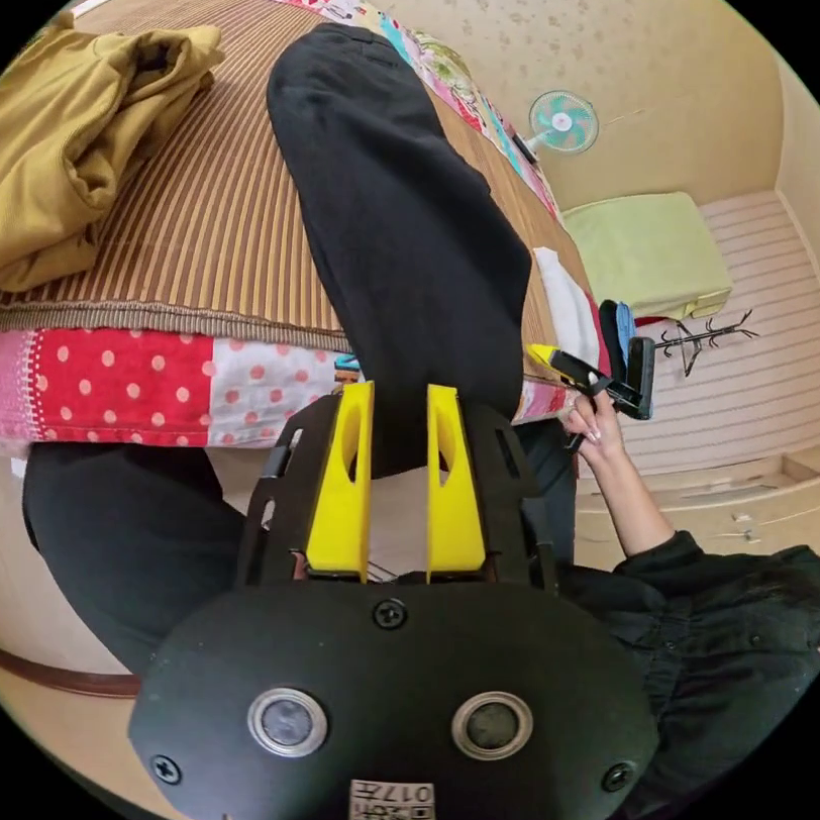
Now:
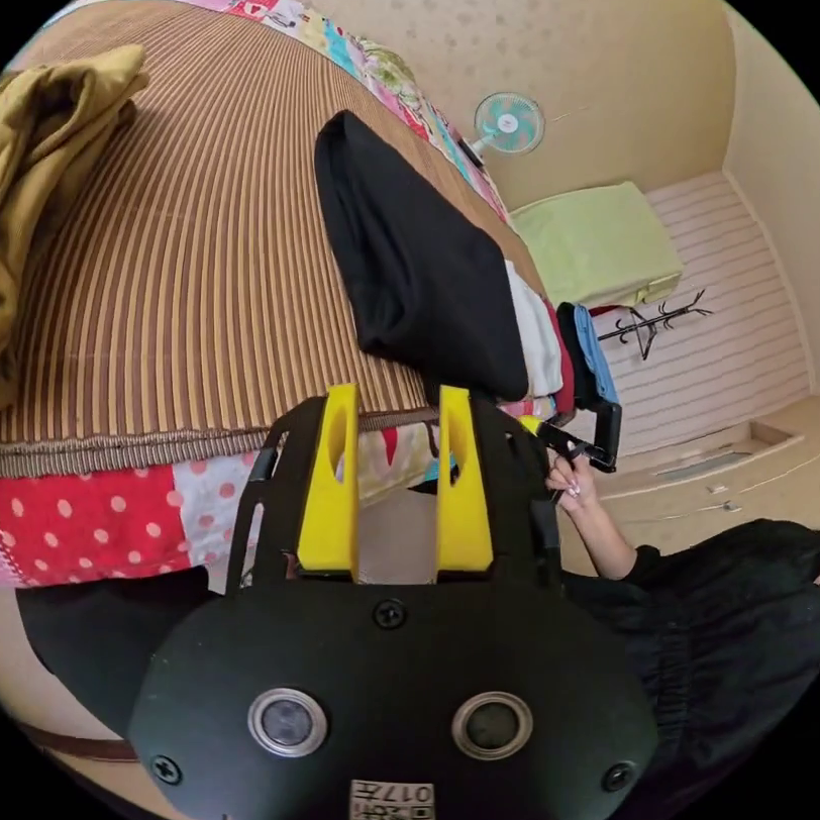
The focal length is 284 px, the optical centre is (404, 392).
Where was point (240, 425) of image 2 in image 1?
[280, 320]
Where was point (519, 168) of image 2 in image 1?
[573, 167]
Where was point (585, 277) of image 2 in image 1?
[633, 284]
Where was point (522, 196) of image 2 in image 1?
[576, 196]
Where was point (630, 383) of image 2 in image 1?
[670, 399]
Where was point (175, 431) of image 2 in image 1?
[224, 311]
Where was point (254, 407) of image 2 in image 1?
[294, 310]
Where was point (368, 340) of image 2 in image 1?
moved
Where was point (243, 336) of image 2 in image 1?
[294, 255]
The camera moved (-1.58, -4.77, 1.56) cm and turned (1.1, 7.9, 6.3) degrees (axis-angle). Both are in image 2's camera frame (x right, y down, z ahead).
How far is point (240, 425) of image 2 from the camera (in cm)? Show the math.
Same point in image 1: (280, 320)
Lens distortion: too large to triangulate
Estimated depth ≈ 13.1 cm
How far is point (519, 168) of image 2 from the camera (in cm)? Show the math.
Same point in image 1: (573, 167)
Lens distortion: too large to triangulate
Estimated depth ≈ 134.6 cm
